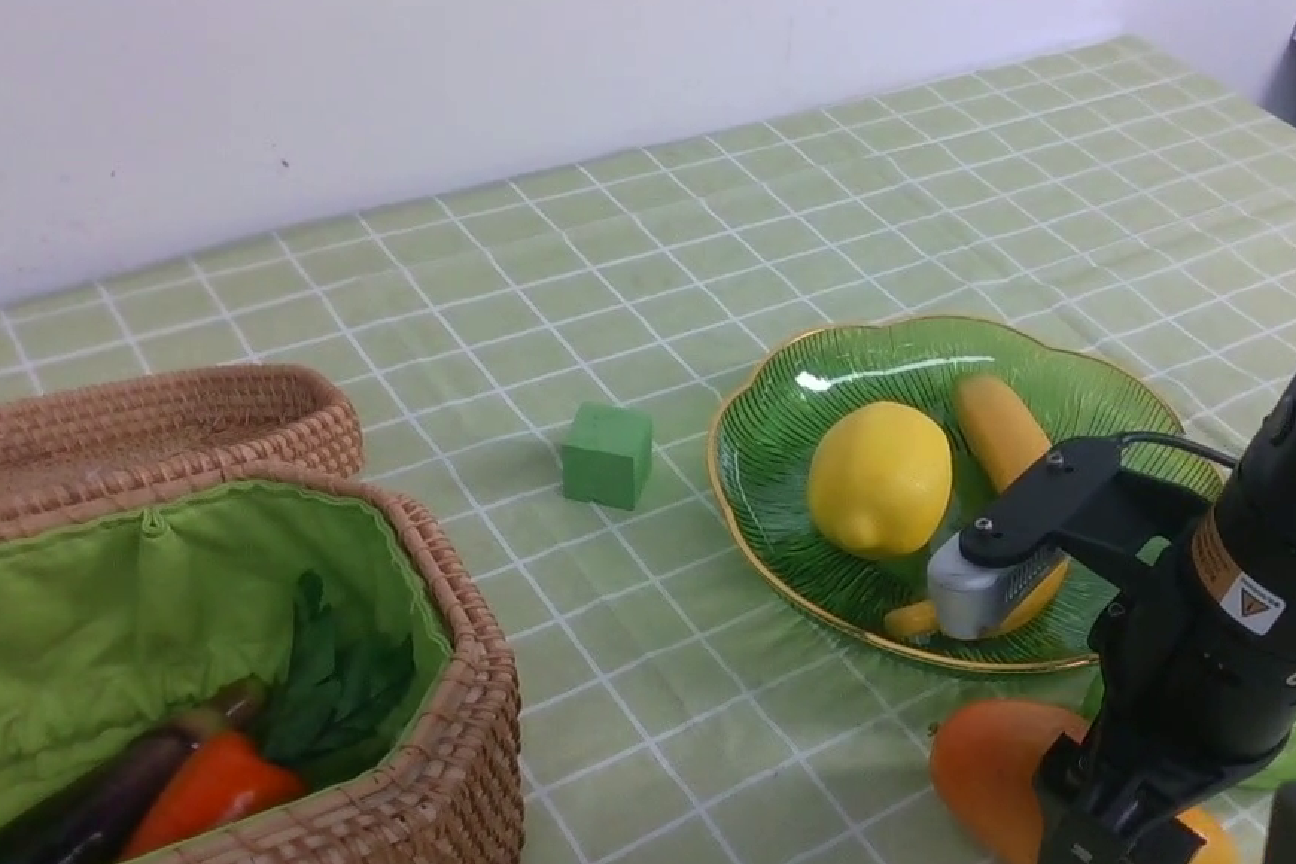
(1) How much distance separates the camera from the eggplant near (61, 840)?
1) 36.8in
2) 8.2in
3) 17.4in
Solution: 3
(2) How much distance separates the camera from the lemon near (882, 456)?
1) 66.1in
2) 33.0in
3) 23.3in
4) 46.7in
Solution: 3
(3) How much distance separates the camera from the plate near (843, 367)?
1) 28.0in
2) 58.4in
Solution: 1
